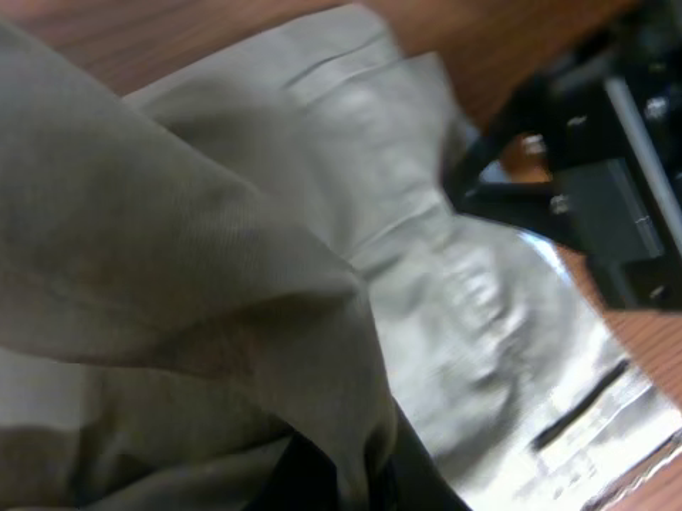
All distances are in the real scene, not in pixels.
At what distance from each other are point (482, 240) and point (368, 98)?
8.2 centimetres

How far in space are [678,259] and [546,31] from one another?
163mm

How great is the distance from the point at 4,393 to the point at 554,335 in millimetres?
207

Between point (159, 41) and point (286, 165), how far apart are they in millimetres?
92

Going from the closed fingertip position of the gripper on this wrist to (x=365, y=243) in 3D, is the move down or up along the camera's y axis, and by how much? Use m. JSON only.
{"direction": "up", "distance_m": 0.039}

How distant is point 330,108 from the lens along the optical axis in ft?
0.666

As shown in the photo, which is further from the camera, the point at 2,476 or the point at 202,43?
the point at 202,43

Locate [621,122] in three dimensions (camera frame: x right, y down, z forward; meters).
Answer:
(0.058, -0.028, 0.093)

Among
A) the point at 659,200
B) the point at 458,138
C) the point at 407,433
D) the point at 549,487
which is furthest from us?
the point at 458,138

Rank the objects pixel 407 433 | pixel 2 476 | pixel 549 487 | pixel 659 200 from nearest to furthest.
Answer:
pixel 407 433, pixel 659 200, pixel 2 476, pixel 549 487

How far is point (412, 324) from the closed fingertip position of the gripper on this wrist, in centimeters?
10.2

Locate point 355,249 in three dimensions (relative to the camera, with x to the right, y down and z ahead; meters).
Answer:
(0.006, -0.003, 0.197)

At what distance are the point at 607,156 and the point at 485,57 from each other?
13.9cm

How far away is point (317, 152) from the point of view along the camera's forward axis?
19.7 cm

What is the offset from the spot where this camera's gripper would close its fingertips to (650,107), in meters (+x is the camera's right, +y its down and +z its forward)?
(0.064, -0.065, 0.000)

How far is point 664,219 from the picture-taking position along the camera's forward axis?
0.098 meters

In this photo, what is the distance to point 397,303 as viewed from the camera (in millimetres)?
195

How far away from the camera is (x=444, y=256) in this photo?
0.654 feet

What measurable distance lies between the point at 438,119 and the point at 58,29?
7.22 inches

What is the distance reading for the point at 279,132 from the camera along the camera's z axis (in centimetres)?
19.7

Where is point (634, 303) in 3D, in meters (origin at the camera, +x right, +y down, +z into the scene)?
(0.077, 0.012, 0.117)

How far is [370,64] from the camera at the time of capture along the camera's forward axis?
213 millimetres

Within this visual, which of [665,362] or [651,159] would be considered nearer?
[651,159]

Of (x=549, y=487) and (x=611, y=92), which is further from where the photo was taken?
(x=549, y=487)

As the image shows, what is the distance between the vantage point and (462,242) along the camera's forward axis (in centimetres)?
20.1

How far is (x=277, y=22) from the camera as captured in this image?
0.220 m

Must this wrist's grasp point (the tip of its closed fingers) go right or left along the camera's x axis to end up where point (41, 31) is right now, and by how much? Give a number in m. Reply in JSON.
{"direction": "left", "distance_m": 0.143}
